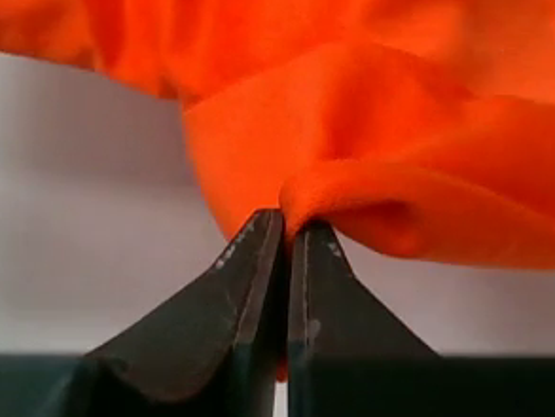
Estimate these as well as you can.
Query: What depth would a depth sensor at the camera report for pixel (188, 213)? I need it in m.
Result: 0.544
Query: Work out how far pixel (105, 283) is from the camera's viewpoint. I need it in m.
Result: 0.560
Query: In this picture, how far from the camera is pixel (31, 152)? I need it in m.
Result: 0.623
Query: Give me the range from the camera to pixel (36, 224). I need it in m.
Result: 0.601
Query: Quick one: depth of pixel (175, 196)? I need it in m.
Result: 0.553
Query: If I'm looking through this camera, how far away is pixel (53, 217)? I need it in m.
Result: 0.596
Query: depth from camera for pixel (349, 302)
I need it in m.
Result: 0.099
